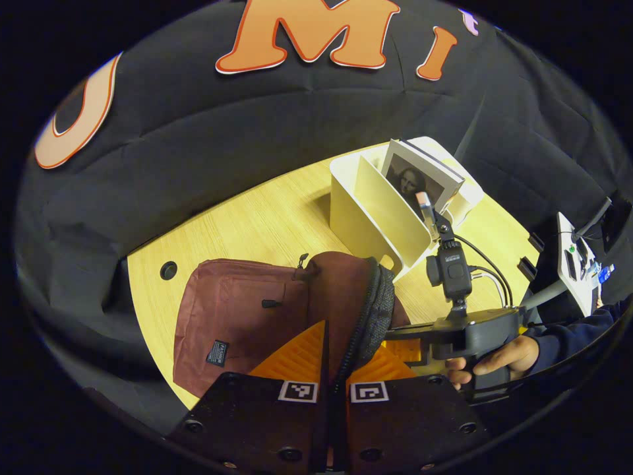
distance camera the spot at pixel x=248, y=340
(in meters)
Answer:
0.292 meters.
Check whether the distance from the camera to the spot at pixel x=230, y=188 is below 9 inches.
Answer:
no
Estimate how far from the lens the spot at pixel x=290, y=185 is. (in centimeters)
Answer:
57.1 centimeters from the camera.
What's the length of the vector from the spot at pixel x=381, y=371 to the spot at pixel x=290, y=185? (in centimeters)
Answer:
Roughly 55.6 centimeters.
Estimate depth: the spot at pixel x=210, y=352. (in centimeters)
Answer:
Close to 26.5 centimeters.
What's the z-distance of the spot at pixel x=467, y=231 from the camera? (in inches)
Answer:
Its depth is about 19.7 inches.
